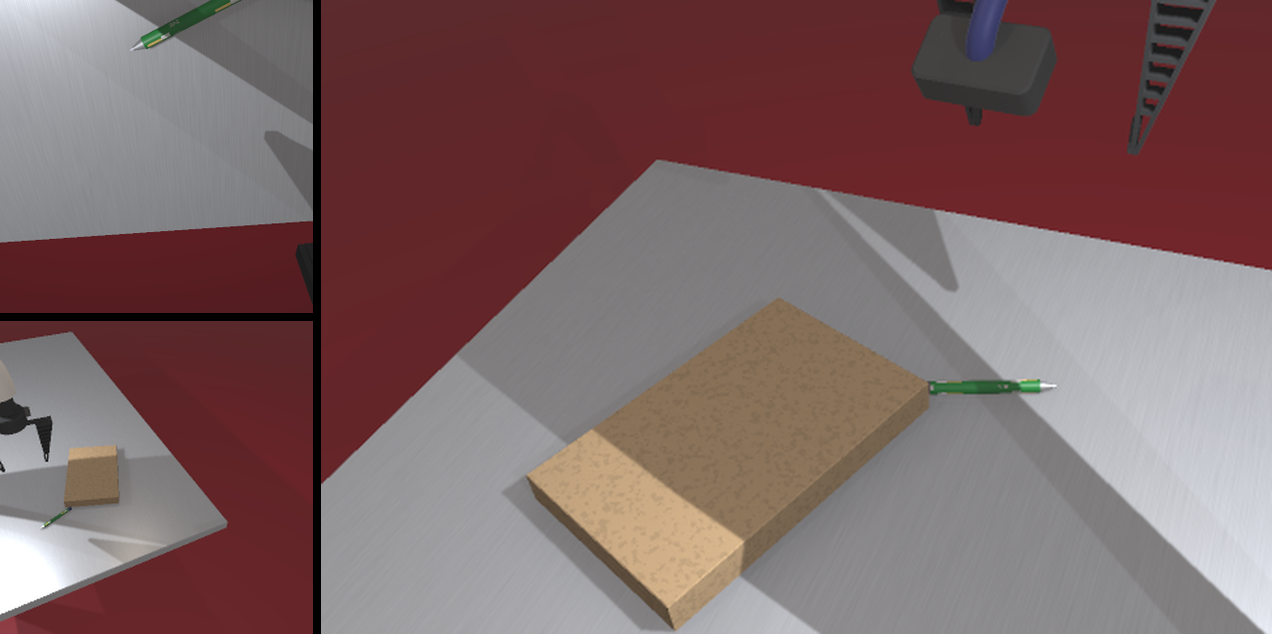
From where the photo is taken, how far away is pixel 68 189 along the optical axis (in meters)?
0.383

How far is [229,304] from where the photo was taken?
1537 millimetres

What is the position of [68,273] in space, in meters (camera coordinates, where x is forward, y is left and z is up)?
(1.447, 0.329, -0.440)

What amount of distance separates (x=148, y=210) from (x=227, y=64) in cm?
17.0

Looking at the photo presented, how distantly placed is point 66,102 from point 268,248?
1.191m

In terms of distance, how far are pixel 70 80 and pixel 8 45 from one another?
0.055 metres

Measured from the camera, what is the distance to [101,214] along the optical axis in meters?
0.401

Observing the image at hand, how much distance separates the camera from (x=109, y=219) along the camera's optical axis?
40.6cm

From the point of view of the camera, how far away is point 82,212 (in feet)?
1.313

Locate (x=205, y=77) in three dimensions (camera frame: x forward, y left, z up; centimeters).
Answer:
(31.6, -4.0, 6.5)

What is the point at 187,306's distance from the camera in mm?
1547

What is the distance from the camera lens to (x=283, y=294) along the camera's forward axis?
149.7 cm

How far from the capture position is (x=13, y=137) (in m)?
0.350

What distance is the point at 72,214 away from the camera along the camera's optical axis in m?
0.402

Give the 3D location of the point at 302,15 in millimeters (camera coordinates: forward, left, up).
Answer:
(288, -109, 106)
